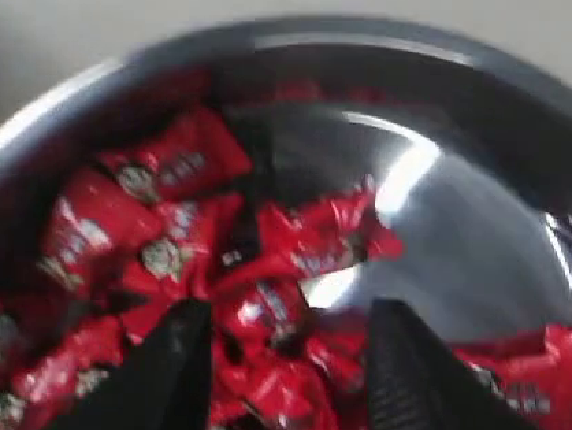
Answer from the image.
Prompt: Which has more distance from the camera: pixel (181, 310) or pixel (133, 137)?
Response: pixel (133, 137)

Prompt: How far is pixel (231, 181) from me, looking through this camera, in millimetres?
Response: 200 mm

Prompt: From this vantage point, how far off is pixel (248, 416), in millimetres?
Response: 208 mm

Prompt: What's the straight distance from pixel (283, 278) over to pixel (231, 181), in millimetres?
Response: 32 mm

Prompt: Tell me the distance from the camera to pixel (351, 286). Give it in millimetres.
Response: 212 mm

